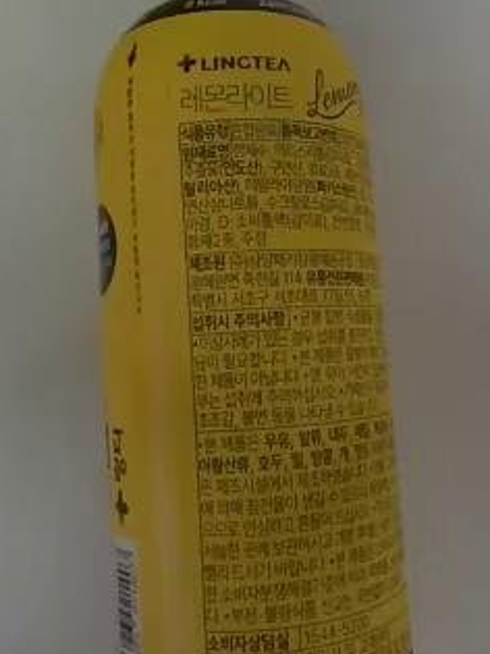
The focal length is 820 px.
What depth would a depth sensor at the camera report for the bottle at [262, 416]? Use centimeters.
around 15.6 cm
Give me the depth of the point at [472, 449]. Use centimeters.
around 21.2 cm
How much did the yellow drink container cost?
The photo doesn't show a price, so I can't tell what it cost.
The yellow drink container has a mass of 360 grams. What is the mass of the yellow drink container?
Its mass is given as 360 grams.
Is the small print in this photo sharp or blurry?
The small print is rather blurry, and some of it is hard to read.
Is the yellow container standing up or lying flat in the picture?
It appears upright in the picture, with a slight tilt.
